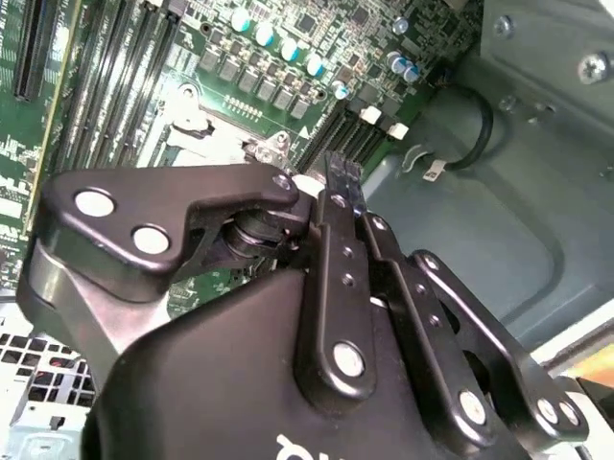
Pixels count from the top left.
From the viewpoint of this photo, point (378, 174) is 24.5 cm away.
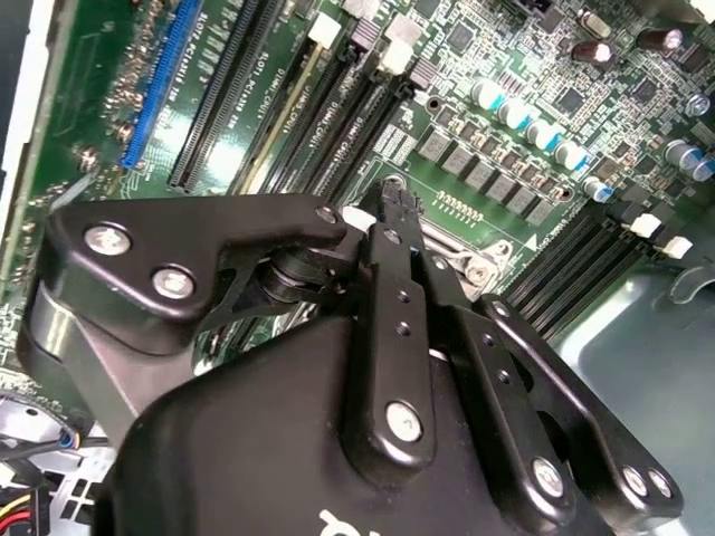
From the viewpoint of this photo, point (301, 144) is 15.4 cm away.
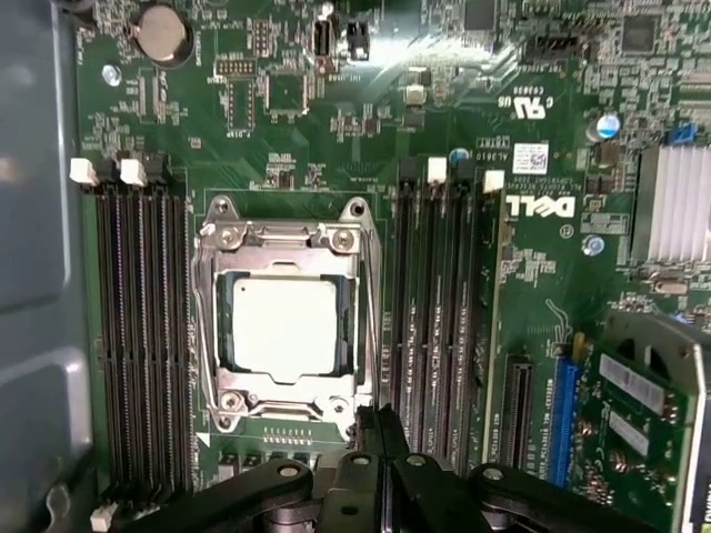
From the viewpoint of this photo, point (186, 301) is 18.7 cm away.
